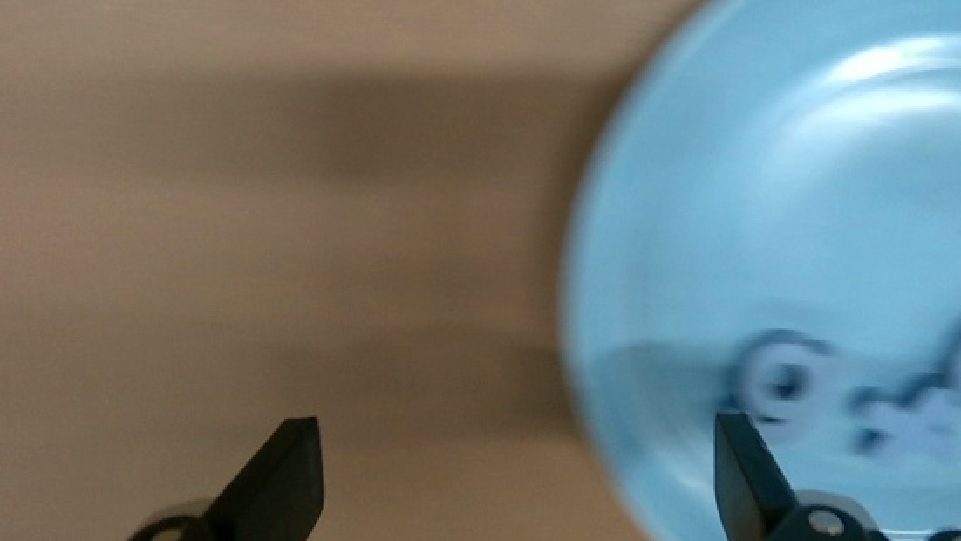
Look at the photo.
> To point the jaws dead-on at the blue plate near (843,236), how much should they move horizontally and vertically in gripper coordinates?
Right: 87 mm, then up: 43 mm
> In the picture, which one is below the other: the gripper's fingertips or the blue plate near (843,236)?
The gripper's fingertips
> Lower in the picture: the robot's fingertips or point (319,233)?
The robot's fingertips
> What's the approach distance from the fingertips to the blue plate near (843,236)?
23 mm
